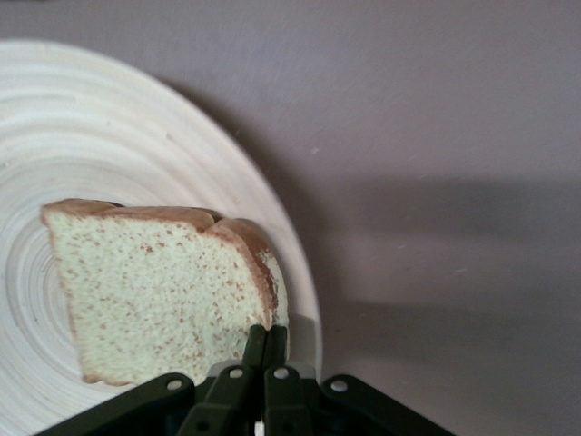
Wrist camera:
1. Range to point (48, 221)? Don't use digits.
Eighteen centimetres.
2. Range to point (515, 367)? Don't use digits.
Twenty centimetres.
3. Range to point (459, 254)? Don't use digits.
Nineteen centimetres.
4. Range to point (66, 248)? Don't use digits.
Eighteen centimetres.
5. Range to point (227, 402)? Don't use digits.
Ten centimetres.
